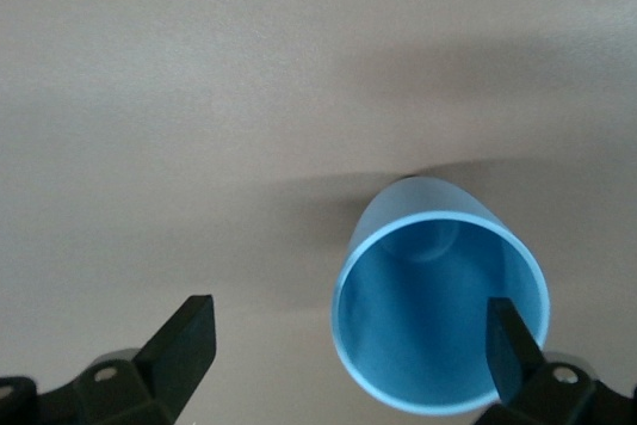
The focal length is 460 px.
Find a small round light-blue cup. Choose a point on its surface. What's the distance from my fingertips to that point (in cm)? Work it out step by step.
Where the fingertips would meet: at (350, 324), depth: about 16.4 cm
Small round light-blue cup: at (430, 254), depth: about 26.1 cm
Forward = object depth - fingertip depth = 26.1 - 16.4 = 9.7 cm
Right of the fingertips: about 3.9 cm
Down from the fingertips: about -0.3 cm
Straight-line distance = sqrt(forward^2 + right^2 + down^2) = sqrt(9.7^2 + 3.9^2 + (-0.3)^2) = 10.5 cm
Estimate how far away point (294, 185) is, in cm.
25.7
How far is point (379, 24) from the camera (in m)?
0.24
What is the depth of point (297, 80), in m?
0.25
